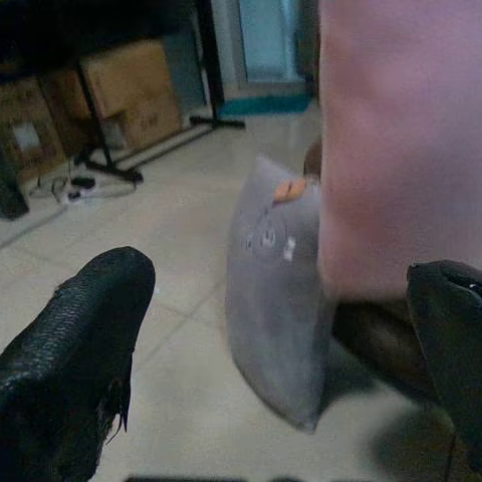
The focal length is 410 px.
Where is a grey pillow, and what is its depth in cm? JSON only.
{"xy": [278, 313], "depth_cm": 59.2}
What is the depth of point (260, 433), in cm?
68.5
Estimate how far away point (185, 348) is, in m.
0.855
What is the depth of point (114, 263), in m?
0.086
